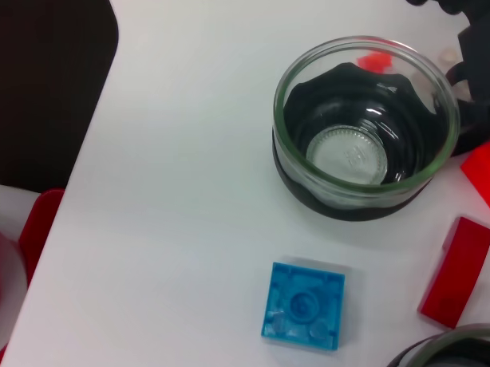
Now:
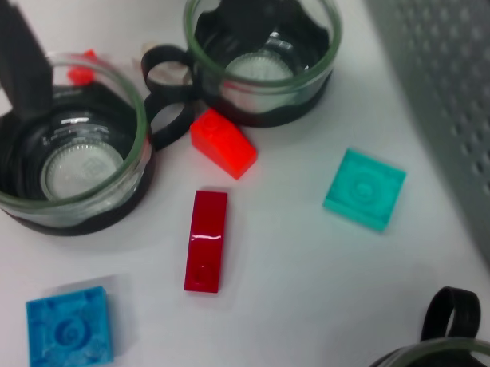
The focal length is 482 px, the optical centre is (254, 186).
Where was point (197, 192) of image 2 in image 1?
[461, 219]
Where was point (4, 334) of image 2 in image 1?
[240, 281]
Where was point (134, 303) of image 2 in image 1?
[362, 303]
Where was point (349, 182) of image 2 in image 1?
out of view
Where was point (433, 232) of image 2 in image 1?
out of view
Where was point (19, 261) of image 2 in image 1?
[268, 220]
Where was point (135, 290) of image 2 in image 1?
[366, 291]
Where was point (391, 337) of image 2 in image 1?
out of view
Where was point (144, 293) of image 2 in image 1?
[374, 297]
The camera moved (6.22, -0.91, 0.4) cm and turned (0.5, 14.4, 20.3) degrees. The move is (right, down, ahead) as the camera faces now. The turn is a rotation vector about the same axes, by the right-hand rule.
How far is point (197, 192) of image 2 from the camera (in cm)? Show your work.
Same point in image 1: (461, 219)
Lens distortion: small
Without the rotation = (461, 219) rotated by (-0.5, -14.4, -20.3) degrees = (331, 172)
Disparity in x = 331 - 197 = 134 px
Pixels from centre = 331 - 254 = 77 px
Depth = (focal length * move right - pixels from centre * move ahead) / disparity = (482 * 6.22 - 77 * 0.4) / 134 = (2998.04 - 30.8) / 134 = 2967.24 / 134 = 22.1 cm
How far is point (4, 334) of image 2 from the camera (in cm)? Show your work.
Same point in image 1: (240, 281)
Lens distortion: small
Without the rotation = (240, 281) rotated by (-0.5, -14.4, -20.3) degrees = (154, 309)
Disparity in x = 154 - 4 = 150 px
Pixels from centre = 154 - 254 = -100 px
Depth = (focal length * move right - pixels from centre * move ahead) / disparity = (482 * 6.22 - (-100) * 0.4) / 150 = (2998.04 - (-40)) / 150 = 3038.04 / 150 = 20.3 cm
